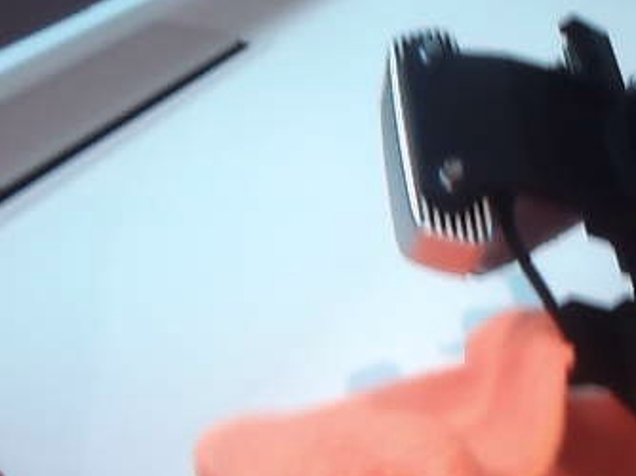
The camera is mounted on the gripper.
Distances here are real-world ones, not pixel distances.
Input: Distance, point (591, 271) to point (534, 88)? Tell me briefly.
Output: Around 7.8 inches.
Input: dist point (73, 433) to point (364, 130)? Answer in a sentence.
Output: The distance is about 11.2 inches.
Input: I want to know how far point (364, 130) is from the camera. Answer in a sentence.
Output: I'd say 22.9 inches.
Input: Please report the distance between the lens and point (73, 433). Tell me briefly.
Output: About 15.0 inches from the camera.
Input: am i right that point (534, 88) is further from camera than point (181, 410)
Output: no
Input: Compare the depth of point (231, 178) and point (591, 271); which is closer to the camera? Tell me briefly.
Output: point (591, 271)
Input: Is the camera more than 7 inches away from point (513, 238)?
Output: yes
